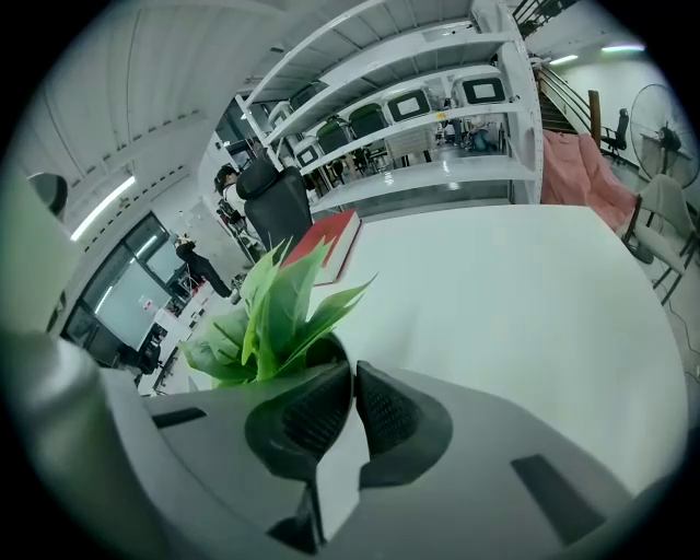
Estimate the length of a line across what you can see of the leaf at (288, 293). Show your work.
Physical size ~ 3.0 cm
Opposite edges: (270, 287), (309, 300)
Size in pixels = sqrt((309 - 270)**2 + (300 - 287)**2) = 41 px
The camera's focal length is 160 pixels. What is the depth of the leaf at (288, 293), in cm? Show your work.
Distance = focal length * physical size / size in pixels = 160 * 3.0 / 41 = 11.7 cm
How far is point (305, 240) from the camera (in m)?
0.477
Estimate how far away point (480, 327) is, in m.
0.172
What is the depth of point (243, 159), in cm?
350.5
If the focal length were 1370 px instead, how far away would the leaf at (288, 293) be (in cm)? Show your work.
Distance = focal length * physical size / size in pixels = 1370 * 3.0 / 41 = 100.2 cm
